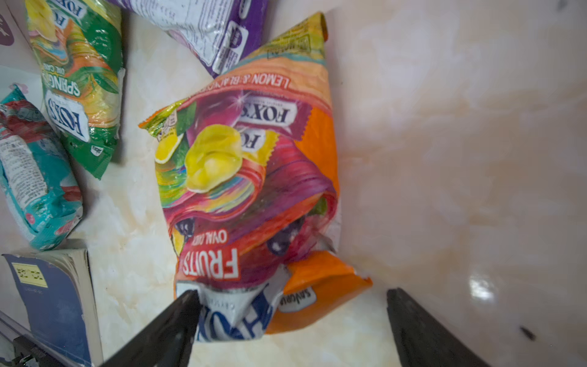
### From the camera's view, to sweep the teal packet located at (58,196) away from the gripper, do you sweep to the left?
Yes.

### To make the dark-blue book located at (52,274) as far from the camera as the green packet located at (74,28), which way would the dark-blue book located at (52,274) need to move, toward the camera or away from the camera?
Toward the camera.

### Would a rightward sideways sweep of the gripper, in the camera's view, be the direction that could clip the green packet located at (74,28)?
No.

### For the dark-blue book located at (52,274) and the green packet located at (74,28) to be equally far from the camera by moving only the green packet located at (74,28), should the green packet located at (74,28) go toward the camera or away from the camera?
Away from the camera.

